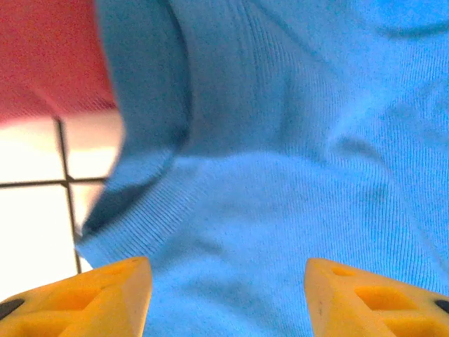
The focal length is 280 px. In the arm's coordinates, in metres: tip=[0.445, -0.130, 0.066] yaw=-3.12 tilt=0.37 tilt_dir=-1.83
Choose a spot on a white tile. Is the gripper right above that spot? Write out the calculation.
White tile: at (30, 158)
Where the gripper would land: (214, 221)
Error right in the picture: about -0.094 m
Error up in the picture: about 0.034 m
Picture right, in the arm's axes = (cos(yaw), sin(yaw)) = (cos(-3.12), sin(-3.12)) = (-1.000, -0.022)
Picture up, in the arm's axes = (-sin(yaw), cos(yaw)) = (0.022, -1.000)
Move = error right * picture right + error up * picture up = -0.094 * (-1.000, -0.022) + 0.034 * (0.022, -1.000) = (0.095, -0.032) m
Target = tip + move = (0.445, -0.130) + (0.095, -0.032) = (0.540, -0.162) m
Length of the move = sqrt(0.095^2 + (-0.032)^2) = 0.100 m
Lined up (within 0.02 m)? 0.100 >= 0.02, so no
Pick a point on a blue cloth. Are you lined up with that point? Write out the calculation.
Blue cloth: at (287, 122)
Where the gripper would land: (214, 221)
Error right in the picture: about 0.038 m
Error up in the picture: about 0.053 m
Picture right, in the arm's axes = (cos(yaw), sin(yaw)) = (cos(-3.12), sin(-3.12)) = (-1.000, -0.022)
Picture up, in the arm's axes = (-sin(yaw), cos(yaw)) = (0.022, -1.000)
Move = error right * picture right + error up * picture up = 0.038 * (-1.000, -0.022) + 0.053 * (0.022, -1.000) = (-0.037, -0.054) m
Target = tip + move = (0.445, -0.130) + (-0.037, -0.054) = (0.408, -0.184) m
Length of the move = sqrt((-0.037)^2 + (-0.054)^2) = 0.065 m
Lined up (within 0.02 m)? 0.065 >= 0.02, so no
